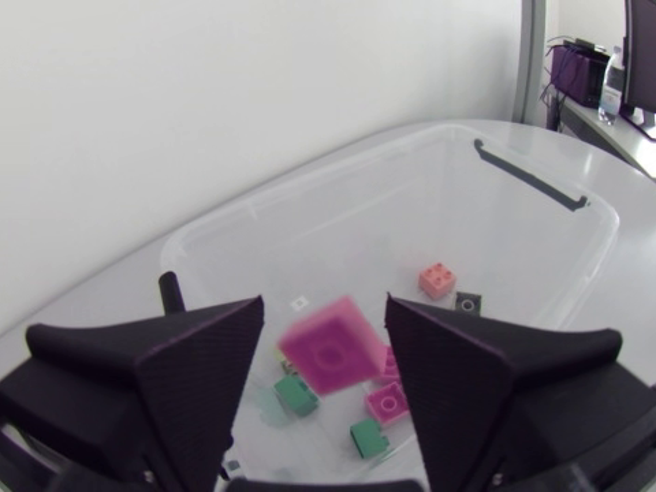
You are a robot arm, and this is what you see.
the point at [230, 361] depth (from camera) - 3.0 in
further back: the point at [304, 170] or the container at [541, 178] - The point at [304, 170]
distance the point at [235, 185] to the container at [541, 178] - 19.0 in
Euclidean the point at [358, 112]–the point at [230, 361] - 25.4 in
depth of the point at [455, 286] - 13.4 in
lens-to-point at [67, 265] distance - 15.4 in
